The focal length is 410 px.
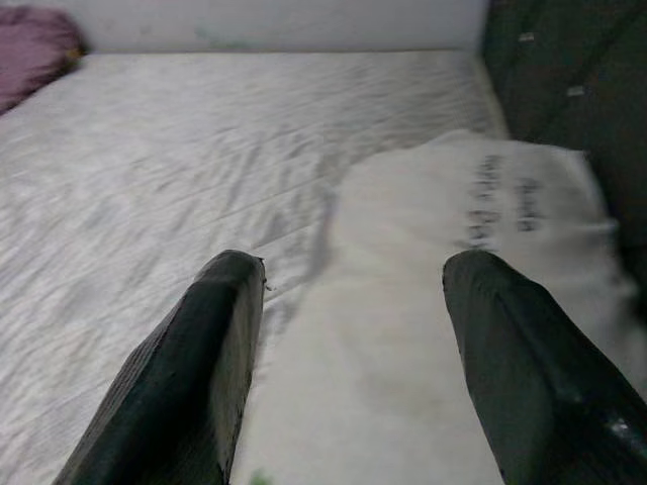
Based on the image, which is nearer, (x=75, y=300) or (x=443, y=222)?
(x=443, y=222)

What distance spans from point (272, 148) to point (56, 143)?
0.501 metres

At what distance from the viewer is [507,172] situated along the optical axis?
43.4 centimetres

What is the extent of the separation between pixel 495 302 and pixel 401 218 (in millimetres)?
330

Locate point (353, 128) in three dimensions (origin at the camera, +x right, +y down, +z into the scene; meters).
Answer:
(0.059, -0.235, 0.876)

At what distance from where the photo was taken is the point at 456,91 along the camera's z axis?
0.968 meters

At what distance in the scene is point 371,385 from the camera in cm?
29.1

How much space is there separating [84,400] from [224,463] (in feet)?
1.593

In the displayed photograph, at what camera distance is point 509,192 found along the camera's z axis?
0.407 metres

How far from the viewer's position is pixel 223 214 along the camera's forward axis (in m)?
0.692

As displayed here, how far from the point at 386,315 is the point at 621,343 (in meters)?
0.166

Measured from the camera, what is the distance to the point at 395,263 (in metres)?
0.364

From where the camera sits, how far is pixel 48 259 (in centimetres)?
63.8

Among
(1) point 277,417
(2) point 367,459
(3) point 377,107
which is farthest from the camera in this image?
(3) point 377,107

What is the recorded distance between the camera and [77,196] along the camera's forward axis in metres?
0.761

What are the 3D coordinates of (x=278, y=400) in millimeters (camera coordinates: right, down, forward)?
(-35, 121, 311)

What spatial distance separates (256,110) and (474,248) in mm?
747

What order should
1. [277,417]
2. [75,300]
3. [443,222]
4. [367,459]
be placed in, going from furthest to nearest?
[75,300] → [443,222] → [277,417] → [367,459]

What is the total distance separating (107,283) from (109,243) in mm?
93

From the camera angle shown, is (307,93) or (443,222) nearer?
(443,222)

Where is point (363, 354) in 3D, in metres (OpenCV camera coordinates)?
(0.029, 0.086, 0.311)

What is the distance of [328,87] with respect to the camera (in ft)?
3.395

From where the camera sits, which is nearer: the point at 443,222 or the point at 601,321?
the point at 601,321
